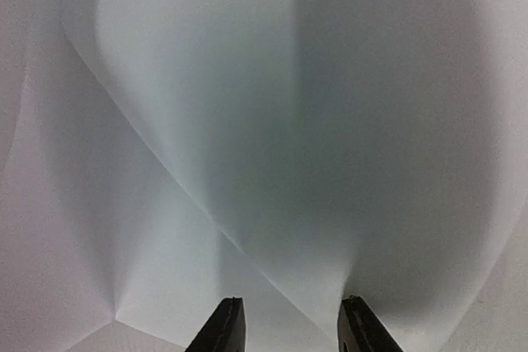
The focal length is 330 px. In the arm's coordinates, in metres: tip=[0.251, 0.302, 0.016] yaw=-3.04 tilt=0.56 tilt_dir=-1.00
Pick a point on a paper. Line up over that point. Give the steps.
Paper: pixel (306, 110)
Going straight down, the gripper lands at: (312, 287)
Error right in the picture ≈ -0.002 m
Error up in the picture ≈ 0.066 m
Picture right, in the arm's axes = (cos(yaw), sin(yaw)) = (cos(-3.04), sin(-3.04)) = (-0.995, -0.101)
Picture up, in the arm's axes = (-sin(yaw), cos(yaw)) = (0.101, -0.995)
Move = error right × picture right + error up × picture up = -0.002 × (-0.995, -0.101) + 0.066 × (0.101, -0.995) = (0.009, -0.065) m
New position = tip + move = (0.251, 0.302) + (0.009, -0.065) = (0.260, 0.237) m
Length of the move = √(0.009² + (-0.065)²) = 0.066 m
Lined up to begin with (within 0.02 m)? 0.066 ≥ 0.02, so no
